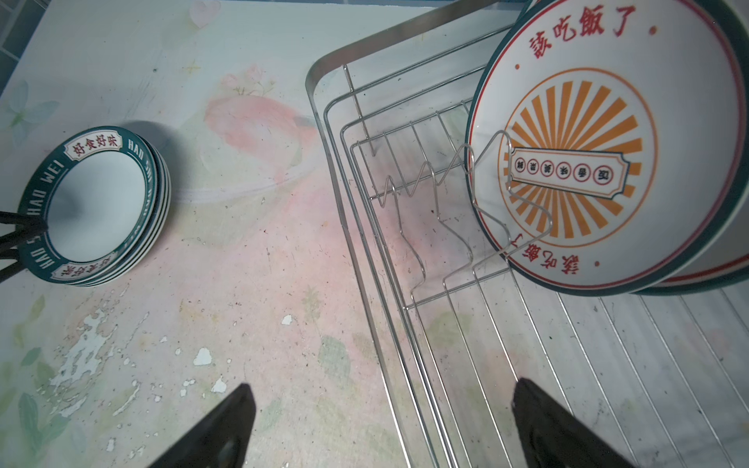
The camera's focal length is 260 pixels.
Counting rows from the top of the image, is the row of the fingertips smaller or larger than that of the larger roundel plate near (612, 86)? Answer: larger
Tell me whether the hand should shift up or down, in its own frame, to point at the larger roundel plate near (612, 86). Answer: up
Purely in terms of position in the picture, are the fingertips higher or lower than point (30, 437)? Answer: higher
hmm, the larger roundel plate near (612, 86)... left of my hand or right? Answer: right
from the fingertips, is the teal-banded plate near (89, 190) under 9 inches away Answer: no
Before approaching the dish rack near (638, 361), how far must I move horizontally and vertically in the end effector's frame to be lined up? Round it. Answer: right: 9 inches, down: 4 inches
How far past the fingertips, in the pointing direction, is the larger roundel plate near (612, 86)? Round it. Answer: roughly 4 inches
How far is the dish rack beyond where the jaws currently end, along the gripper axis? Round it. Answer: roughly 4 inches
